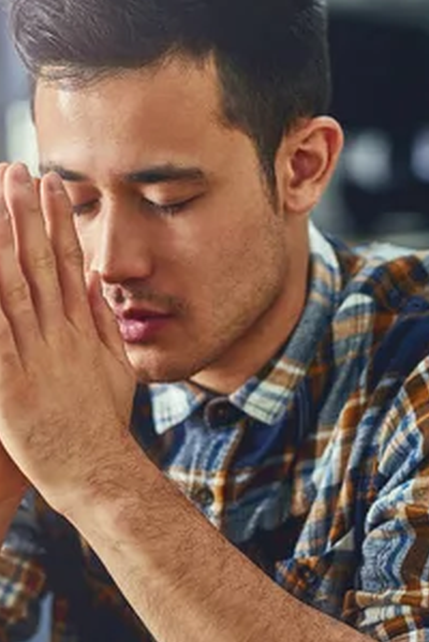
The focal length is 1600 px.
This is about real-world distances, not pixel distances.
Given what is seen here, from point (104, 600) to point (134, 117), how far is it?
1.63 feet

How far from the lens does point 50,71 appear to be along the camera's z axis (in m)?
1.47

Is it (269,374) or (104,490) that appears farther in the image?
(269,374)

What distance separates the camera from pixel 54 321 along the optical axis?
1343mm

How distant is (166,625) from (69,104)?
0.49m

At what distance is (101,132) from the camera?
1421mm

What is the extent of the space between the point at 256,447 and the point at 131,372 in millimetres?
213

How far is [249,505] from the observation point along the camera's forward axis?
1.53 metres

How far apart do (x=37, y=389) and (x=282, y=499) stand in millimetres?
306

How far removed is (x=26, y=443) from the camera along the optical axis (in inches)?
51.7

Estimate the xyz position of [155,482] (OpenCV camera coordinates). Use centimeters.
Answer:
(-5, 13, 129)

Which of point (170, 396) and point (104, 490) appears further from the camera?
point (170, 396)

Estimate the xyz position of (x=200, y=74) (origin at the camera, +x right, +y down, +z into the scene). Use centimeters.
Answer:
(-1, -22, 145)

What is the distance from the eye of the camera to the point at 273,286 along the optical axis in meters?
1.53

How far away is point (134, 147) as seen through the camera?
4.64 feet

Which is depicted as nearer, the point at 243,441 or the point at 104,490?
the point at 104,490

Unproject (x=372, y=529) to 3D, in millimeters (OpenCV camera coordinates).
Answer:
(138, 182, 1400)

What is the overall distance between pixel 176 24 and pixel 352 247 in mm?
347

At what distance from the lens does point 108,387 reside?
134 cm

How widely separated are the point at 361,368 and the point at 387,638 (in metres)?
0.30

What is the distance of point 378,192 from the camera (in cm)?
525
